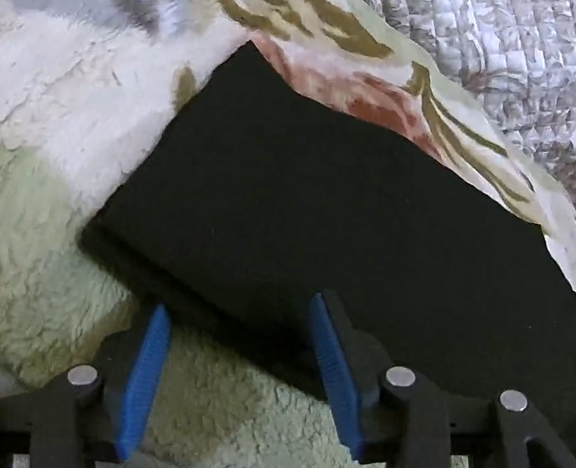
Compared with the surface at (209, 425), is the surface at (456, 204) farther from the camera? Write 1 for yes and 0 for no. 1
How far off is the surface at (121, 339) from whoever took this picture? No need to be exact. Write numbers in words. Nine centimetres.
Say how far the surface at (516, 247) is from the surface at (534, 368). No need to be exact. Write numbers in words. Eight centimetres.
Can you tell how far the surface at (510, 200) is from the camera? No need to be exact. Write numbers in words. Thirty-six centimetres.
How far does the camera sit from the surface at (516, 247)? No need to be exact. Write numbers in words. Twenty-three centimetres.
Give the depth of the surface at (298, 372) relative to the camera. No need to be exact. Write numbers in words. Twelve centimetres.
